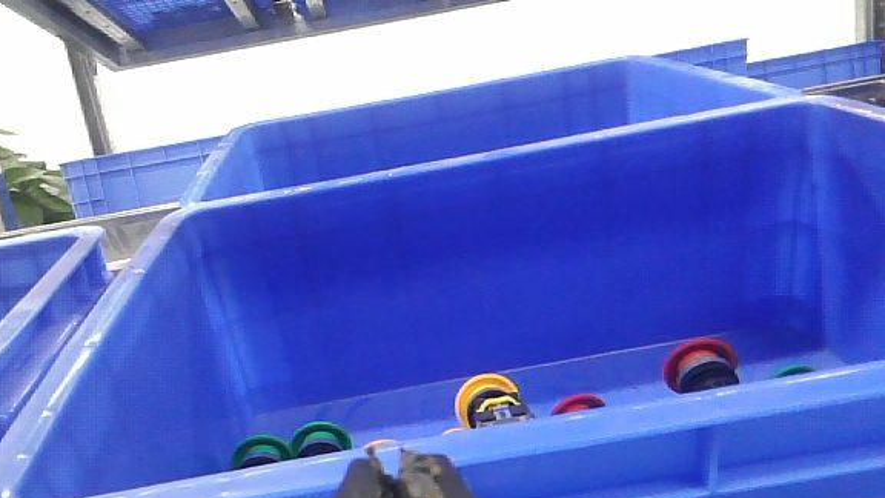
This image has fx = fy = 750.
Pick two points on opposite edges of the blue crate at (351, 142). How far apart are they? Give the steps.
True size ≈ 43.2 cm
Opposite edges: (201, 168), (723, 74)
Size in the image = √((723 - 201)² + (168 - 74)²) = 530 px
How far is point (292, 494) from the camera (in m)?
0.205
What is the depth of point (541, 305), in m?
0.532
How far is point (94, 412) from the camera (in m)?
0.296
